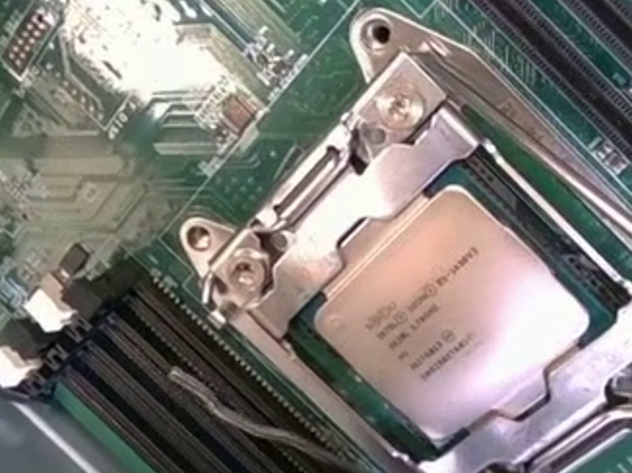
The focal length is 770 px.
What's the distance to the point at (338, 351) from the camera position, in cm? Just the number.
16
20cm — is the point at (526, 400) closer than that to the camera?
Yes
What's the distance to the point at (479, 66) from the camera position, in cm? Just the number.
14
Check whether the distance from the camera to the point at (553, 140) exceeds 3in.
Yes
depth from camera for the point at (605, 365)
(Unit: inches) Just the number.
6
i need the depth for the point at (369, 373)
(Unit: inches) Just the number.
6
